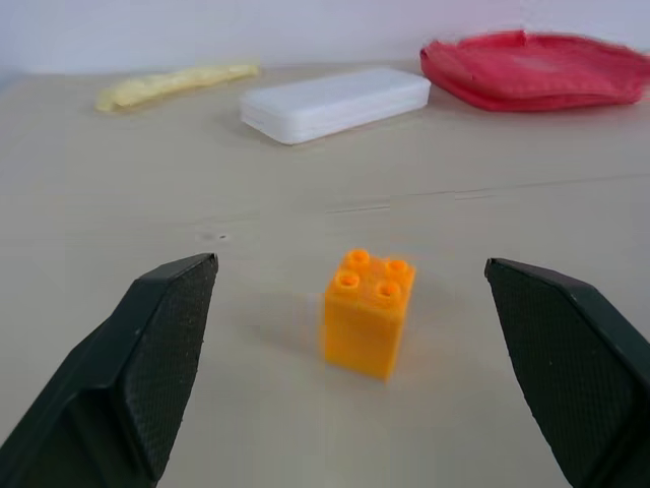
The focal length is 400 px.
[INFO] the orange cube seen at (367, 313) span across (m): 0.03
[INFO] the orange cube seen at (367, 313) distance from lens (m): 0.15
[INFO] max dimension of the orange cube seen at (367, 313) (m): 0.05
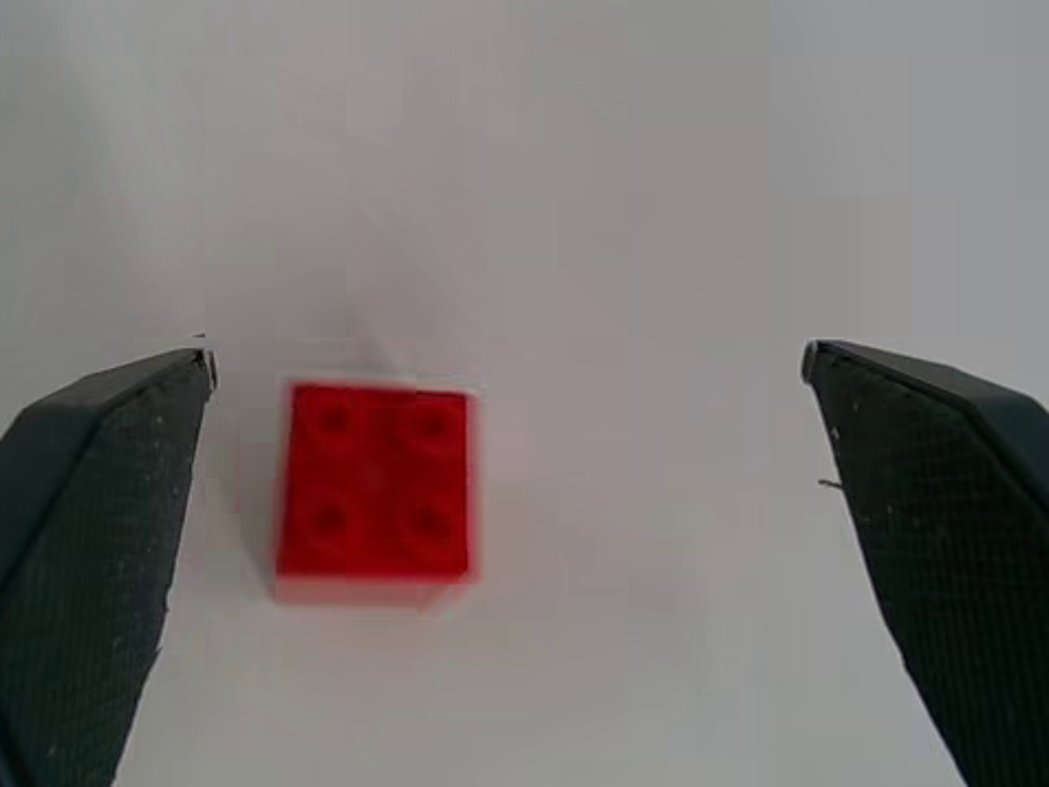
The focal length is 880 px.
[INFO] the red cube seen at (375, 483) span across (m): 0.03
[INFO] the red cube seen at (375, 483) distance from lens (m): 0.14
